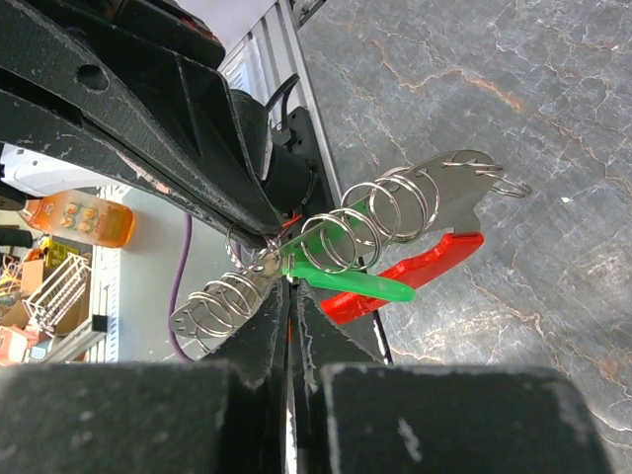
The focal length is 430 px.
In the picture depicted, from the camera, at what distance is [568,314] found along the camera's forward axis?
0.887ft

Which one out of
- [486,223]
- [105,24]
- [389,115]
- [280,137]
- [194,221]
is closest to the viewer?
[105,24]

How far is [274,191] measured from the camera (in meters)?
0.406

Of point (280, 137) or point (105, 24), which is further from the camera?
point (280, 137)

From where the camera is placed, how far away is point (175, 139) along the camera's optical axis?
0.487 ft

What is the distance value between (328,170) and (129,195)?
1.579ft

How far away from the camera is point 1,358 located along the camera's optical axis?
2.404 meters

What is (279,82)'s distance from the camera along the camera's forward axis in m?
0.543

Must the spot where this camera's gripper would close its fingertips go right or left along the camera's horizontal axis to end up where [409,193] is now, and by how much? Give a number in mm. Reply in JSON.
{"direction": "right", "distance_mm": 42}

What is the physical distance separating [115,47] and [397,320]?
0.278 metres

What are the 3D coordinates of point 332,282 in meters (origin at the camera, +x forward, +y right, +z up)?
(0.164, 0.006, -0.018)

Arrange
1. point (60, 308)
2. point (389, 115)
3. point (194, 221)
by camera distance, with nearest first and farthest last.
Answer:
point (389, 115) < point (194, 221) < point (60, 308)

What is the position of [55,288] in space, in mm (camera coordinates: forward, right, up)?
(2476, -1563, -311)

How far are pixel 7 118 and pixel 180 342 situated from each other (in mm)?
456

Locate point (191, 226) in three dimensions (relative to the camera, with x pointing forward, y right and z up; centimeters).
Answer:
(58.7, -17.4, 1.4)

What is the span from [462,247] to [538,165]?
156mm

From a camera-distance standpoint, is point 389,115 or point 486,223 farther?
point 389,115

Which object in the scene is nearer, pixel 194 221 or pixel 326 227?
pixel 326 227

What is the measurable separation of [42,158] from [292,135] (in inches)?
9.86

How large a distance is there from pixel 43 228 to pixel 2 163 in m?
0.269

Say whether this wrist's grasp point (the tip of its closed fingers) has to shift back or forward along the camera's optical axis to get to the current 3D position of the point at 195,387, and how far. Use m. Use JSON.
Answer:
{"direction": "back", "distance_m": 0.117}

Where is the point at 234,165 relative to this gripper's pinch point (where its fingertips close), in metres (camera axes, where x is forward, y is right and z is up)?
(0.019, -0.024, 0.046)

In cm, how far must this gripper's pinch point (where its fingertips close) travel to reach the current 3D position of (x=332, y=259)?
1.9

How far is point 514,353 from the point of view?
0.934 ft

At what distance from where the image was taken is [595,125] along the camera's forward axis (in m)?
0.287

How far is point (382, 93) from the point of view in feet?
1.380

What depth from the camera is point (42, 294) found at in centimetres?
245.1
